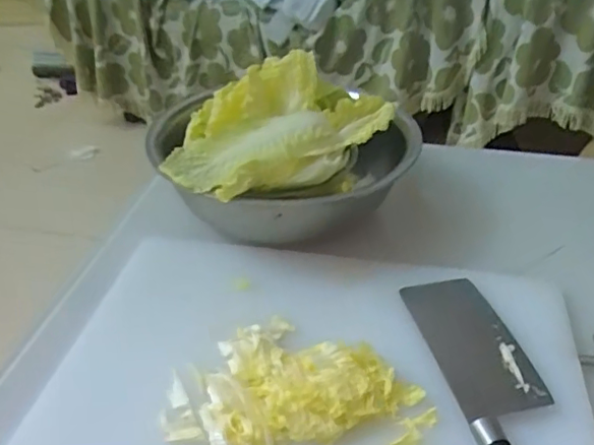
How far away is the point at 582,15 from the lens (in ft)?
4.344

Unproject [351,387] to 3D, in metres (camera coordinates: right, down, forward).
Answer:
(0.044, 0.134, 0.492)

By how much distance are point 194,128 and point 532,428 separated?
499 mm

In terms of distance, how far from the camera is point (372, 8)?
143.1 cm

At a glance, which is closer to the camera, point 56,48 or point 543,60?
point 543,60

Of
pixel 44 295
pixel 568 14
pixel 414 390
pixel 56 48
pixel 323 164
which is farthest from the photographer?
pixel 56 48

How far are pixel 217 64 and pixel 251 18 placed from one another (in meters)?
0.282

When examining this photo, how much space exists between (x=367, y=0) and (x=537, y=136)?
0.543 metres

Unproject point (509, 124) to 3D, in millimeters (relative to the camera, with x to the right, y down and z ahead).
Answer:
(519, -240, 1488)

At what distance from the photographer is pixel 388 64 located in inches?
60.46

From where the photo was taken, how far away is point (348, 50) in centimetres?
149.3

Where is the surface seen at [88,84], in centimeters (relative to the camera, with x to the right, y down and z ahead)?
(-64.9, -43.0, 189.7)

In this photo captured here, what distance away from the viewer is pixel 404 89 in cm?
149.5

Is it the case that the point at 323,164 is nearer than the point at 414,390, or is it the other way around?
the point at 414,390

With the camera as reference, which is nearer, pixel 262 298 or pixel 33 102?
pixel 262 298

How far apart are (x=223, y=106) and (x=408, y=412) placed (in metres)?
0.414

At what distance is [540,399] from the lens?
499 mm

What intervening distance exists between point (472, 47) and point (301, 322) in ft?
3.285

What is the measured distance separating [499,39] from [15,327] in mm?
1333

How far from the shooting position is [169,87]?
1813 mm

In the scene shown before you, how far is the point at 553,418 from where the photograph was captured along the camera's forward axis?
1.588 ft

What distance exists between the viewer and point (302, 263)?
2.177ft

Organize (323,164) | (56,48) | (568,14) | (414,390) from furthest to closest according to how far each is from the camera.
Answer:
(56,48) > (568,14) > (323,164) > (414,390)
